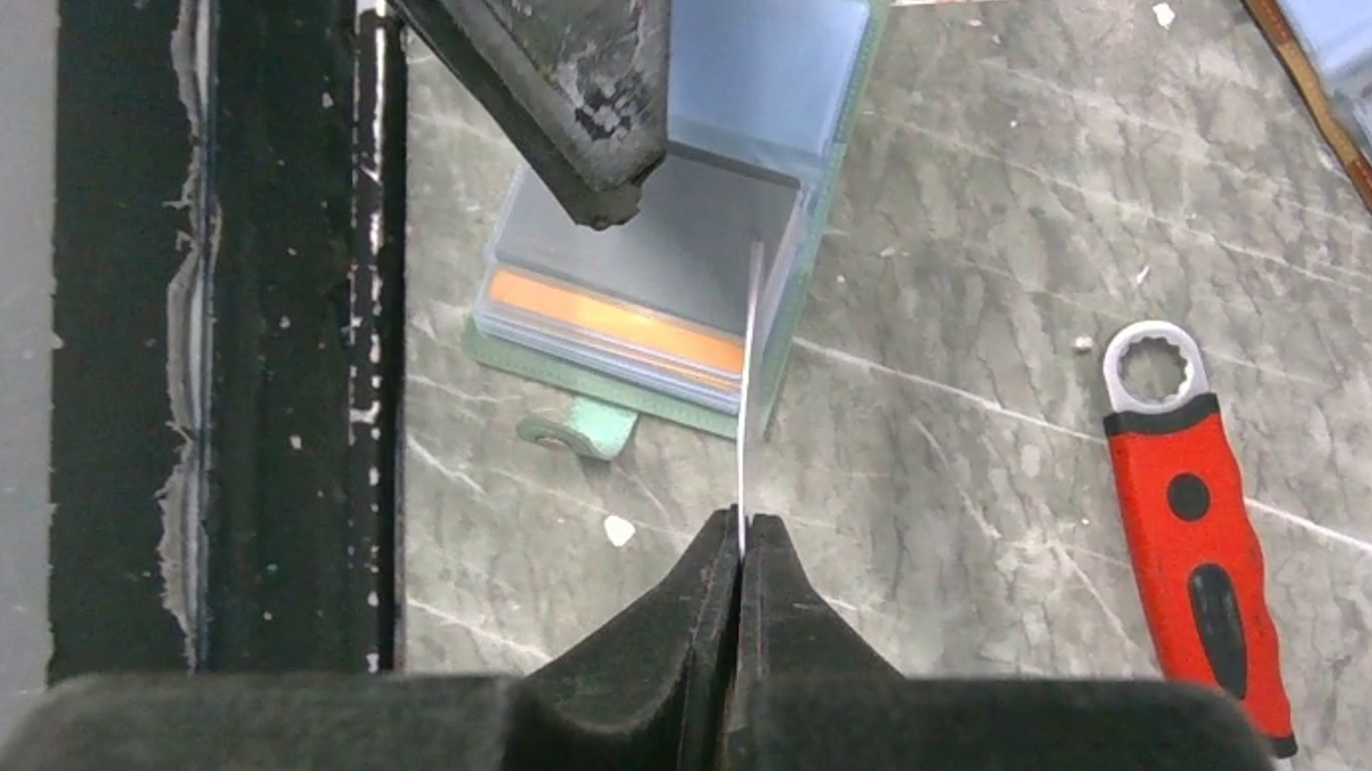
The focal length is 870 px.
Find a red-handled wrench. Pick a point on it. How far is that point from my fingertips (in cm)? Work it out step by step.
Where the fingertips would meet: pixel (744, 535), depth ≈ 14.9 cm
Red-handled wrench: pixel (1193, 540), depth ≈ 25.5 cm
Ahead = object depth − fingertip depth = 25.5 − 14.9 = 10.6 cm
Right of the fingertips ≈ 12.9 cm
Down from the fingertips ≈ 1.5 cm
Straight-line distance = √(ahead² + right² + down²) = √(10.6² + 12.9² + 1.5²) = 16.8 cm
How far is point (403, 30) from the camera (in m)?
0.30
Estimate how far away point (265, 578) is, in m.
0.29
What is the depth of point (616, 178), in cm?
12.6
